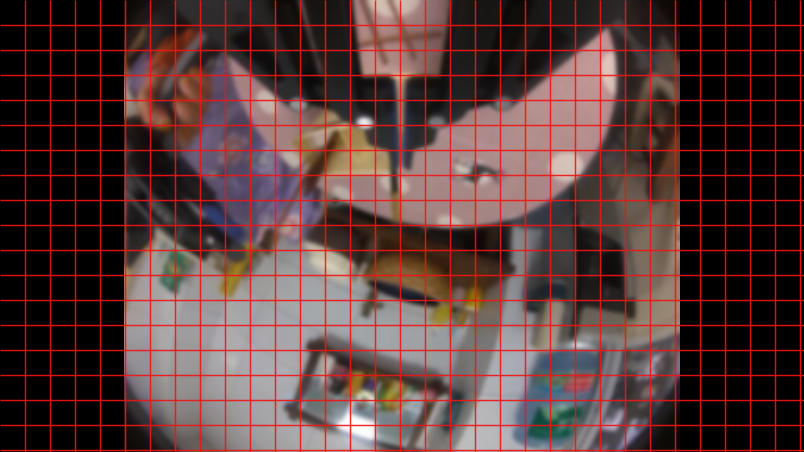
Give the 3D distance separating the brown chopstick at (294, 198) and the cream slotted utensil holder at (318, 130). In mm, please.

Around 113 mm.

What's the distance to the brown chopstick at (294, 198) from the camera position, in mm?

I'd estimate 280 mm.

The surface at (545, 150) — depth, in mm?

I'd estimate 288 mm.

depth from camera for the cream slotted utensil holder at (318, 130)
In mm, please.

It's 215 mm away.

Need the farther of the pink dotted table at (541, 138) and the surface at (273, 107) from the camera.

It would be the surface at (273, 107).

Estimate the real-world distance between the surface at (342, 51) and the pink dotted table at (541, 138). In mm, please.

My estimate is 345 mm.

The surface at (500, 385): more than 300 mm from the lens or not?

Yes.

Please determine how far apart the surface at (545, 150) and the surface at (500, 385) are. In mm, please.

approx 800 mm

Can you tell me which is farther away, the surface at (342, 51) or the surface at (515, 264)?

The surface at (515, 264) is deeper.

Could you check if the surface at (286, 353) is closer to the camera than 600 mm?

No.

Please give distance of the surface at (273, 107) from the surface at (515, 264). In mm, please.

Close to 1004 mm.

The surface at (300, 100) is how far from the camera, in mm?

It's roughly 64 mm from the lens.

